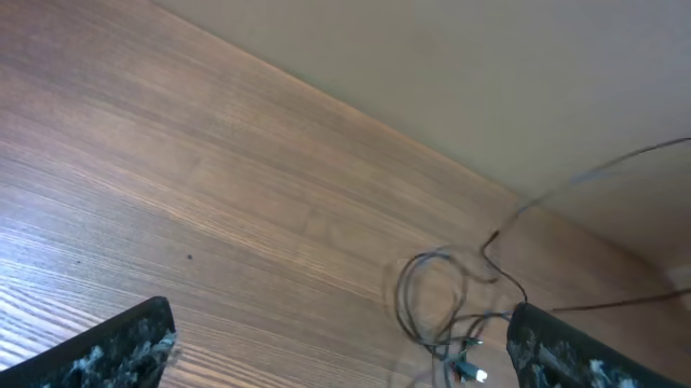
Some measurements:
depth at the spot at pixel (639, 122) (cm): 64.2
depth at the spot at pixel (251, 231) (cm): 43.9
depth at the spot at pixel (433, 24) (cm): 58.0
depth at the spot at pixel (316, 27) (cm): 61.4
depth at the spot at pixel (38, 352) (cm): 28.6
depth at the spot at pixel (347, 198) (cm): 54.6
